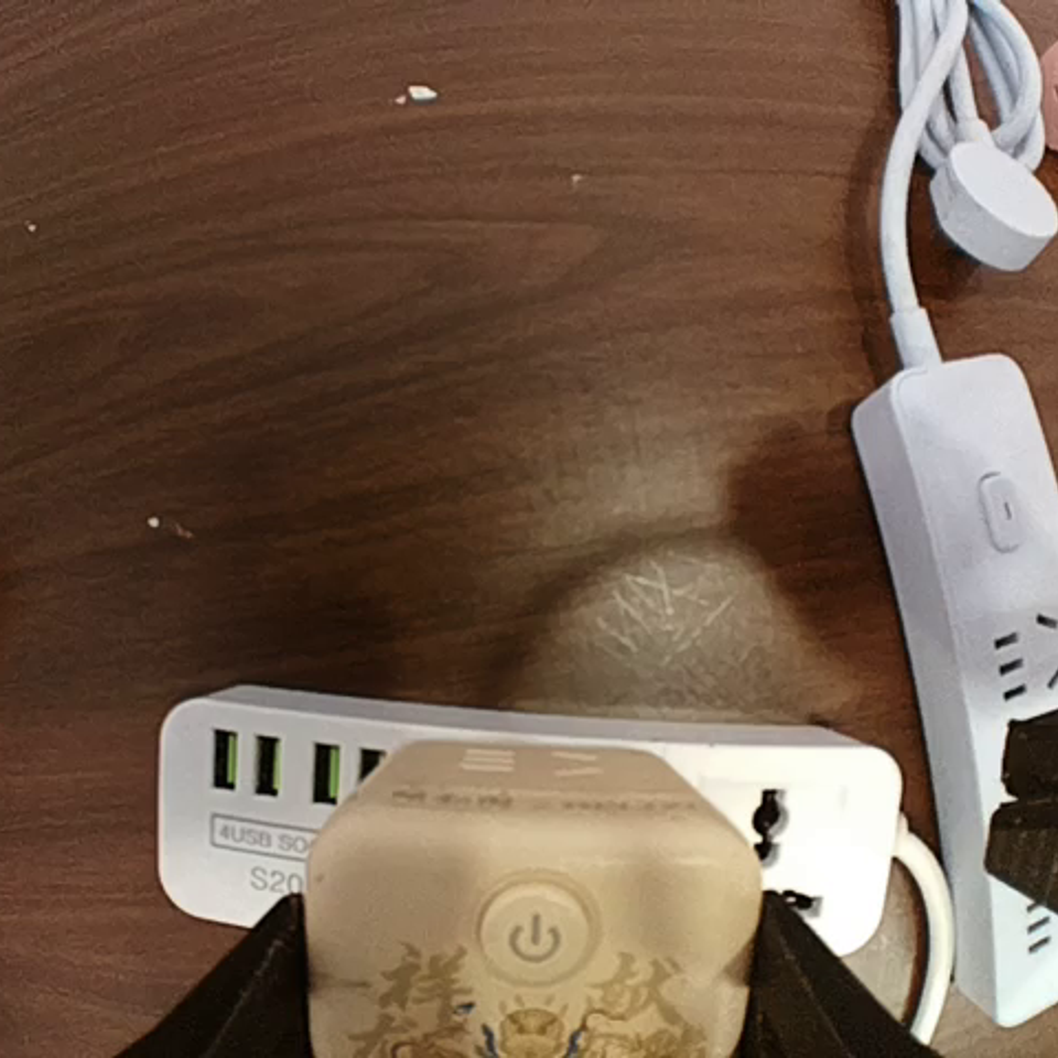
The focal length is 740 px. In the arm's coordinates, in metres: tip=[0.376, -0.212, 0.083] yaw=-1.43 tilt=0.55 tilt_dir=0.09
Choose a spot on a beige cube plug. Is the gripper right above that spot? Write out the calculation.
Beige cube plug: pixel (521, 902)
Where the gripper would land: (525, 934)
Gap right in the image ≈ 0.000 m
Gap up in the image ≈ 0.011 m
Image right, in the arm's axes = (cos(yaw), sin(yaw)) = (cos(-1.43), sin(-1.43)) = (0.140, -0.990)
Image up, in the arm's axes = (-sin(yaw), cos(yaw)) = (0.990, 0.140)
Move = gap right * image right + gap up * image up = 0.000 * (0.140, -0.990) + 0.011 * (0.990, 0.140) = (0.011, 0.002) m
Goal = tip + move = (0.376, -0.212) + (0.011, 0.002) = (0.387, -0.210) m
Length of the move = sqrt(0.011^2 + 0.002^2) = 0.011 m
Lined up (within 0.02 m)? 0.011 < 0.02, so yes
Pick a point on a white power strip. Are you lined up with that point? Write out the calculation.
White power strip: pixel (951, 441)
Where the gripper would land: (525, 934)
Gap right in the image ≈ 0.101 m
Gap up in the image ≈ 0.086 m
Image right, in the arm's axes = (cos(yaw), sin(yaw)) = (cos(-1.43), sin(-1.43)) = (0.140, -0.990)
Image up, in the arm's axes = (-sin(yaw), cos(yaw)) = (0.990, 0.140)
Move = gap right * image right + gap up * image up = 0.101 * (0.140, -0.990) + 0.086 * (0.990, 0.140) = (0.099, -0.088) m
Goal = tip + move = (0.376, -0.212) + (0.099, -0.088) = (0.475, -0.300) m
Length of the move = sqrt(0.099^2 + (-0.088)^2) = 0.132 m
Lined up (within 0.02 m)? 0.132 >= 0.02, so no
